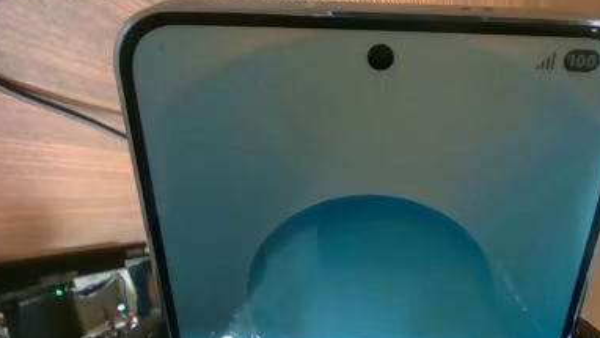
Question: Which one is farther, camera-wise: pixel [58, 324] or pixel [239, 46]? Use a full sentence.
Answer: Of pixel [58, 324] and pixel [239, 46], the more distant from the viewpoint is pixel [58, 324].

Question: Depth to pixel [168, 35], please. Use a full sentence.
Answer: Measured from the camera, pixel [168, 35] is 0.069 metres away.

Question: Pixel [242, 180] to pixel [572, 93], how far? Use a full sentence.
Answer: Between pixel [242, 180] and pixel [572, 93], the distance is 0.048 metres.

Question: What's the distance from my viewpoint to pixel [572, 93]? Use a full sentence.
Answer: The depth at pixel [572, 93] is 0.063 metres.

